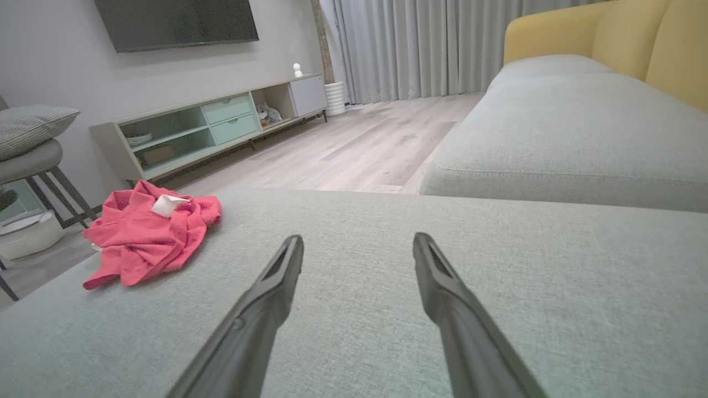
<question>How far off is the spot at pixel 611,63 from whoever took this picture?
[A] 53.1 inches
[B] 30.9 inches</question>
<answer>A</answer>
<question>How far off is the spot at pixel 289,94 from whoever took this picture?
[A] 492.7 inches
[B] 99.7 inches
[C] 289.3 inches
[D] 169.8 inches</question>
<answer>B</answer>
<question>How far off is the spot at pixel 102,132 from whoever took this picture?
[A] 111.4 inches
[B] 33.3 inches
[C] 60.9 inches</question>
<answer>C</answer>
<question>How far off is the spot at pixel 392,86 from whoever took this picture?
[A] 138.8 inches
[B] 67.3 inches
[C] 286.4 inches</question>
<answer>A</answer>
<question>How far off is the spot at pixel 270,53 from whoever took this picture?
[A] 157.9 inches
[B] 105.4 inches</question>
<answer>B</answer>
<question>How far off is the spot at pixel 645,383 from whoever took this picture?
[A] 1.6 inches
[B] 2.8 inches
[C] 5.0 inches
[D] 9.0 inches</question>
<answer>C</answer>
